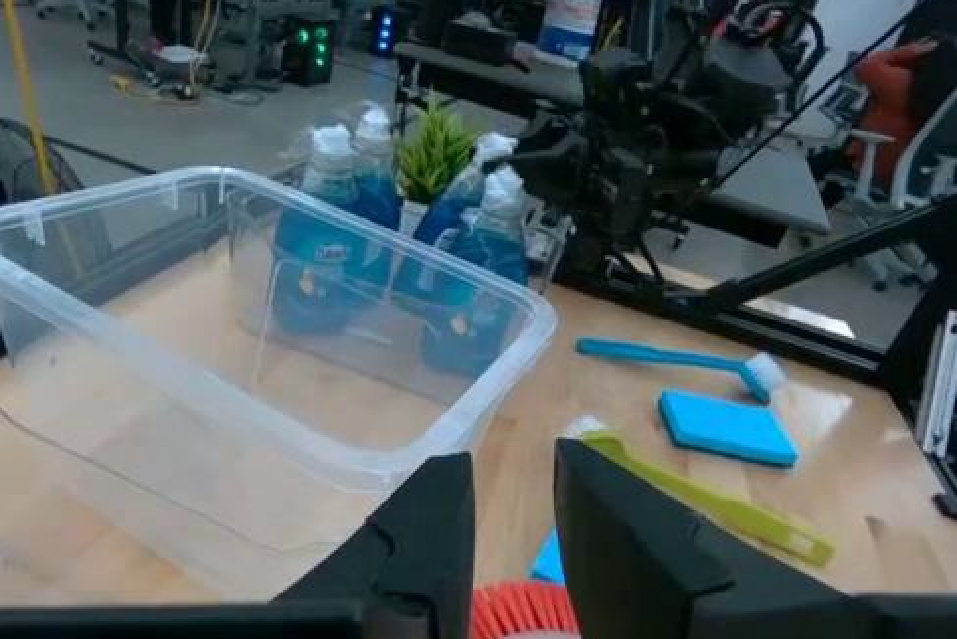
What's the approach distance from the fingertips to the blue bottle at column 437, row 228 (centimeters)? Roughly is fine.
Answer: 42 centimeters.
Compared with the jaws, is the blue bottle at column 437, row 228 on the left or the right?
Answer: Left.
